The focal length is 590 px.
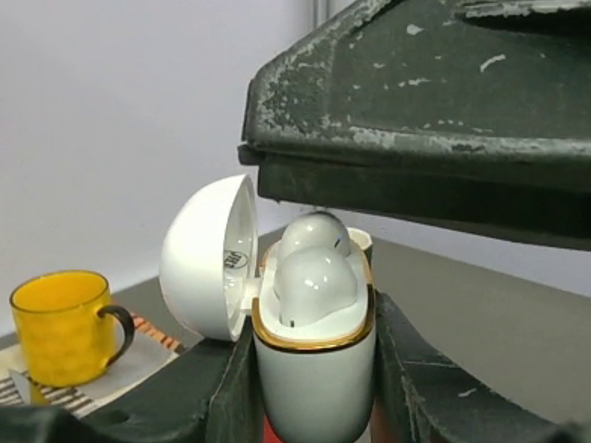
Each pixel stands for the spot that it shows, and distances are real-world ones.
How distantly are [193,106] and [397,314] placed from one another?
745 mm

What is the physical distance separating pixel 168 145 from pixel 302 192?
0.73m

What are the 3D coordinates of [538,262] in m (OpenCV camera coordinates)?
(0.339, 0.058, 0.808)

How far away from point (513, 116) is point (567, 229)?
0.04 m

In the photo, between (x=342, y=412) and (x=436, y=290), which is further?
(x=436, y=290)

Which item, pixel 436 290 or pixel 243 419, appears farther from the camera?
pixel 436 290

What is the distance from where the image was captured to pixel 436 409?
0.08 m

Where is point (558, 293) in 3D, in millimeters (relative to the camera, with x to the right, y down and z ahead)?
(338, 92, 741)

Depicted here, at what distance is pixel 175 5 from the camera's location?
774 mm

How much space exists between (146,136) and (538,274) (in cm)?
56.9

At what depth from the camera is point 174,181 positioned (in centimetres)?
83.2

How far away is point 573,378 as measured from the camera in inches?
22.23

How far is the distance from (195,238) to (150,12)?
713mm

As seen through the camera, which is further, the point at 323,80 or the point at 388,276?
the point at 388,276

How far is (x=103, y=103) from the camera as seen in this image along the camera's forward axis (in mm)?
727

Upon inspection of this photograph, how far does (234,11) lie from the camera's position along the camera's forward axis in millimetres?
850

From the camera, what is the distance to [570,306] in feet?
2.31

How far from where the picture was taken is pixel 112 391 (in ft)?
1.81

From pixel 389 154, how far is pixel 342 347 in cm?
3.6

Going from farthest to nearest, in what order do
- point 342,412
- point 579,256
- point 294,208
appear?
1. point 294,208
2. point 579,256
3. point 342,412

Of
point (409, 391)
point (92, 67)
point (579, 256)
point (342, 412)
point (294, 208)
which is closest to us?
point (409, 391)

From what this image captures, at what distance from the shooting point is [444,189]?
4.45 inches

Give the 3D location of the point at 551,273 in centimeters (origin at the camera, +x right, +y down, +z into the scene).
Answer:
(35.4, 7.2, 80.1)
